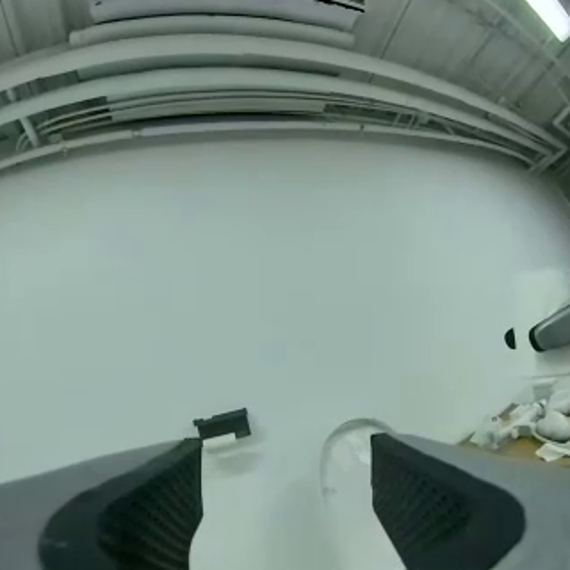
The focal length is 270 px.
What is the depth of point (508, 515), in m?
0.03
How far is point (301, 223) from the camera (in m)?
1.25
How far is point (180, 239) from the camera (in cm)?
110.0
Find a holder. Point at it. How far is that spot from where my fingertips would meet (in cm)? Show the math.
Where the fingertips would meet: pixel (309, 432), depth: about 11.0 cm
Holder: pixel (223, 426), depth: about 86.7 cm
Forward = object depth - fingertip depth = 86.7 - 11.0 = 75.7 cm
Right of the fingertips: about -23.9 cm
Down from the fingertips: about 35.3 cm
Distance = sqrt(forward^2 + right^2 + down^2) = sqrt(75.7^2 + (-23.9)^2 + 35.3^2) = 86.9 cm
